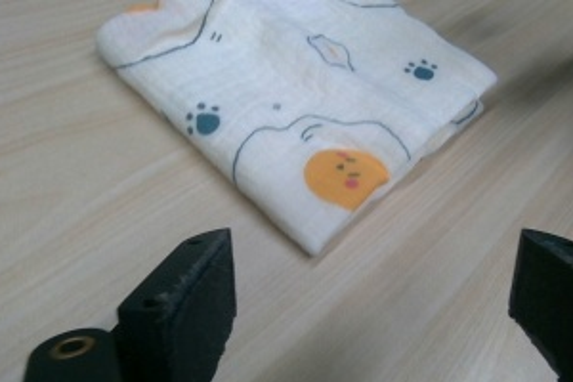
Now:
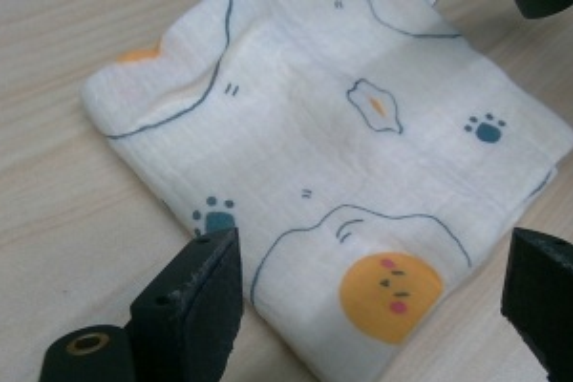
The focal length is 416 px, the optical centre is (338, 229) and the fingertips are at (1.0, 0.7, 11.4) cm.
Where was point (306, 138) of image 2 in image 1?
[276, 70]
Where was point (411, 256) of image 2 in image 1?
[361, 152]
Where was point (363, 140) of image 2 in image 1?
[321, 70]
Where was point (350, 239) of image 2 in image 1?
[312, 139]
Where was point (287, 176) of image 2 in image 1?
[261, 94]
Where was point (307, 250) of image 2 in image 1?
[278, 143]
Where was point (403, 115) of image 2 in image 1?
[354, 60]
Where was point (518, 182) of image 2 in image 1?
[448, 105]
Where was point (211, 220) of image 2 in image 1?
[200, 120]
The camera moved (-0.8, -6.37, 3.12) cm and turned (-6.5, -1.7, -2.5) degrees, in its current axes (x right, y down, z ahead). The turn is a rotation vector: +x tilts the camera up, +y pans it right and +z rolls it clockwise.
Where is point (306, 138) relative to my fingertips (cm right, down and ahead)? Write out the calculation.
Same point in image 1: (276, 70)
Lens distortion: small
With the camera's turn undone = (276, 70) rotated by (6.5, 1.7, 2.5) degrees = (294, 11)
Disparity in y = 11 - 138 = -127 px
Pixels from centre = 11 - 229 = -218 px
Depth = (focal length * move down - pixels from centre * move ahead) / disparity = (416 * (-6.37) - (-218) * 3.12) / (-127) = (-2649.92 - (-680.16)) / (-127) = -1969.76 / (-127) = 15.5 cm
Right of the camera = (x - centre x) * depth / focal length = (306 - 338) * 15.5 / 416 = -1.2 cm
Down from the camera = (y - centre y) * depth / focal length = (138 - 229) * 15.5 / 416 = -3.4 cm
Offset = (right, down, depth) - fingertips = (-1.2, -3.4, 15.5) - (1.0, 0.7, 11.4) = (-2.2, -4.1, 4.1) cm
Between the fingers? no
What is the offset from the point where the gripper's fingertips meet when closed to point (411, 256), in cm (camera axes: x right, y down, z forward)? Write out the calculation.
Same point in image 1: (361, 152)
Lens distortion: small
With the camera's turn undone = (361, 152) rotated by (6.5, 1.7, 2.5) degrees = (379, 103)
Disparity in y = 103 - 256 = -153 px
Pixels from centre = 103 - 229 = -126 px
Depth = (focal length * move down - pixels from centre * move ahead) / disparity = (416 * (-6.37) - (-126) * 3.12) / (-153) = (-2649.92 - (-393.12)) / (-153) = -2256.8 / (-153) = 14.8 cm
Right of the camera = (x - centre x) * depth / focal length = (411 - 338) * 14.8 / 416 = 2.6 cm
Down from the camera = (y - centre y) * depth / focal length = (256 - 229) * 14.8 / 416 = 1.0 cm
Offset = (right, down, depth) - fingertips = (2.6, 1.0, 14.8) - (1.0, 0.7, 11.4) = (1.6, 0.3, 3.4) cm
Between the fingers? no
